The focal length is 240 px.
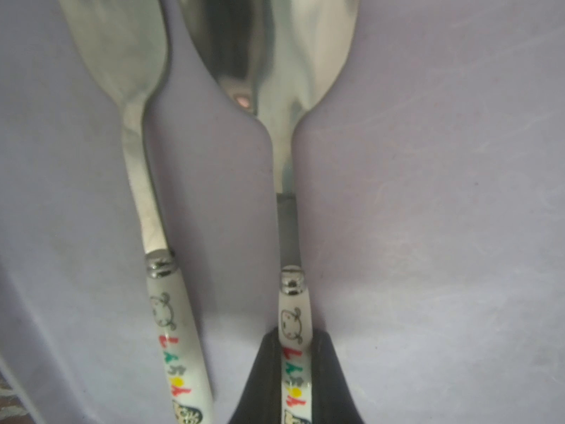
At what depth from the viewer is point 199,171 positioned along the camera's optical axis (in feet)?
0.23

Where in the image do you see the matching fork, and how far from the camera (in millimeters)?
[131, 74], 62 millimeters

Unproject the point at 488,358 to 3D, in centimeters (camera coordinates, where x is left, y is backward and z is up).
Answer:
(-8.0, -8.8, -5.3)

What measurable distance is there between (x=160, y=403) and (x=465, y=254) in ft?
0.47

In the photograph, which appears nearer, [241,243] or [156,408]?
[241,243]

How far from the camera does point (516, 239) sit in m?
0.07

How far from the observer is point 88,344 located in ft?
0.34

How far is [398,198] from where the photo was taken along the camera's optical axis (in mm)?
68

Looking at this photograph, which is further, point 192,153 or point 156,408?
point 156,408

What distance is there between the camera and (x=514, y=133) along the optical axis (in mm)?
58

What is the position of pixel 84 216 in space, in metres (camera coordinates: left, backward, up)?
(0.063, -0.080, -0.001)

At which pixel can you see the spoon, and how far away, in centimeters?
(285, 91), 6.0 centimeters

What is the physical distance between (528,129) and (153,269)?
112 mm

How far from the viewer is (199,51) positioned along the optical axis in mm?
58

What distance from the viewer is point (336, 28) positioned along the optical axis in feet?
0.17

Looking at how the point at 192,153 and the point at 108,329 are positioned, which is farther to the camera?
the point at 108,329

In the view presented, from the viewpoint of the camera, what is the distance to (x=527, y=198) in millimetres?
64

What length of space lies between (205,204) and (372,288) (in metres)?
0.06
